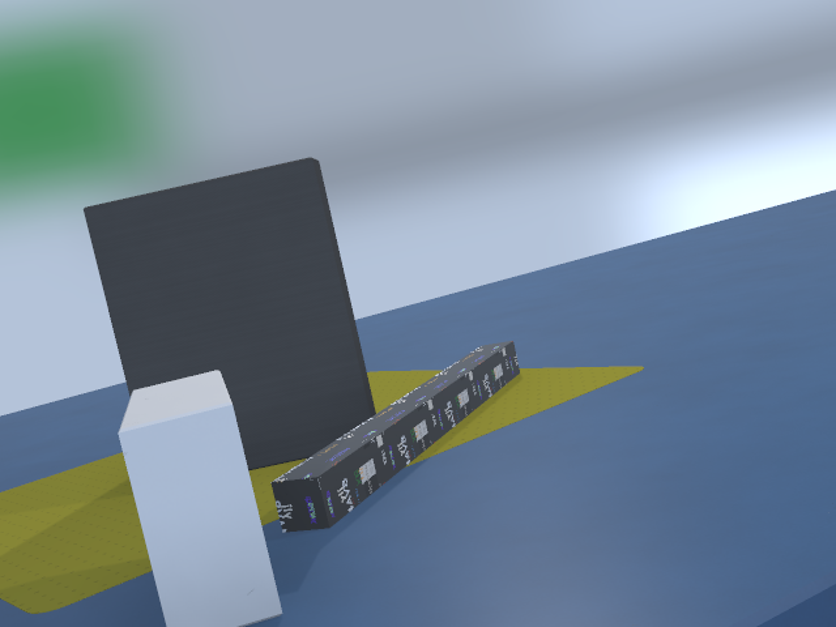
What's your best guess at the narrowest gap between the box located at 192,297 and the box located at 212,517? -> 11.4 cm
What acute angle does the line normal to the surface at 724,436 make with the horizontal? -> 90°
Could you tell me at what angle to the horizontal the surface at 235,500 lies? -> 90°
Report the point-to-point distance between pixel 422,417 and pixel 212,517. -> 18.3 cm
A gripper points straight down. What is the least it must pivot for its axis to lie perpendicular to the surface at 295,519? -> 90°
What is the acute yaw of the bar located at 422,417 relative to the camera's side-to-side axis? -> 68°
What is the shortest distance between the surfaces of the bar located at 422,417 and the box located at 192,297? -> 1.5 cm
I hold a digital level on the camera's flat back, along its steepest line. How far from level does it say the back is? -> 84°
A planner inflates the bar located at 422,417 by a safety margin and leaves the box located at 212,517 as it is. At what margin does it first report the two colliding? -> 0.8 cm
